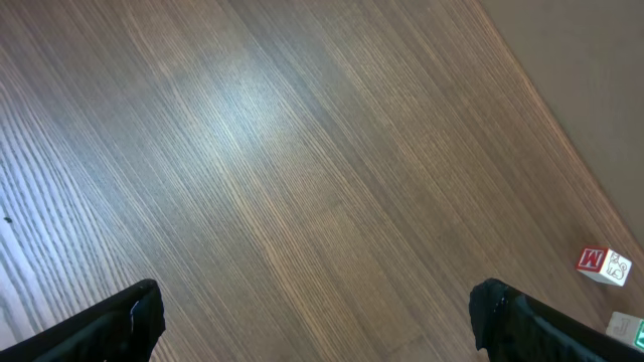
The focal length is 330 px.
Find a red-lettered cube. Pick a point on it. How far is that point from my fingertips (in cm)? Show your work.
Where the fingertips would meet: at (320, 297), depth ≈ 9.5 cm
Red-lettered cube: at (604, 263), depth ≈ 34.7 cm
Ahead = object depth - fingertip depth = 34.7 - 9.5 = 25.2 cm
Right of the fingertips ≈ 30.3 cm
Down from the fingertips ≈ 5.5 cm
Distance = sqrt(ahead^2 + right^2 + down^2) = sqrt(25.2^2 + 30.3^2 + 5.5^2) = 39.8 cm
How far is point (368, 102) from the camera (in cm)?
37.3
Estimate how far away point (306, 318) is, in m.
0.335
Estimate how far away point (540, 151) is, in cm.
39.0
